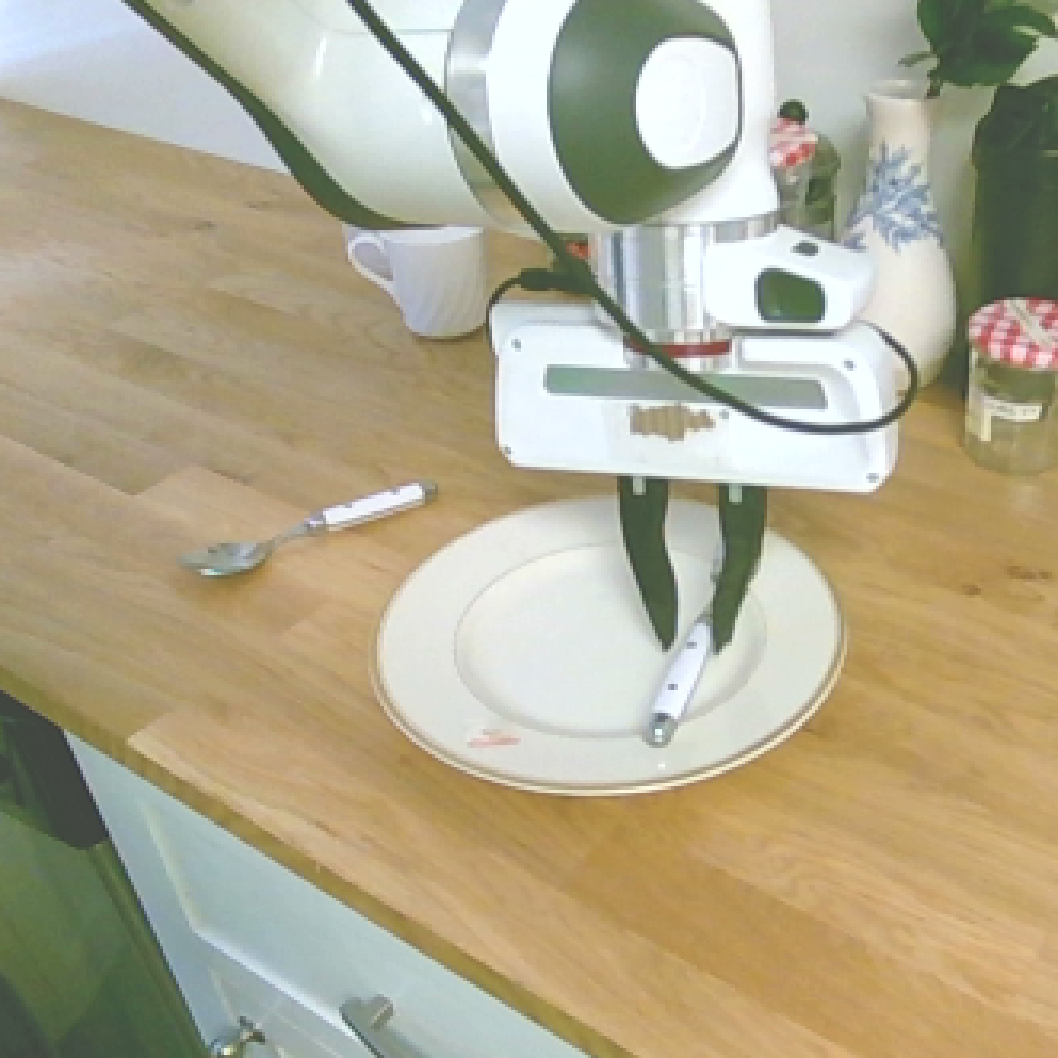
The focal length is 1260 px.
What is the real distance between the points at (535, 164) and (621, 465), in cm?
19.2
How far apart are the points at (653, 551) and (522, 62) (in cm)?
26.2
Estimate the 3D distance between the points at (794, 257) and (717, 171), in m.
0.08
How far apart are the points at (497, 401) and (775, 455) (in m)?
0.14
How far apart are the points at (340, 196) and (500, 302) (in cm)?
12.0
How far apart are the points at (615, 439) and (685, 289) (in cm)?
9.4
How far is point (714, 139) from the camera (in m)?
0.48
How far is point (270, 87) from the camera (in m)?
0.46
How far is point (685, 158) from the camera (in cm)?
46.6
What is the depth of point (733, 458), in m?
0.60
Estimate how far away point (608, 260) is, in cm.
55.3
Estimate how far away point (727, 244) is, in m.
0.54
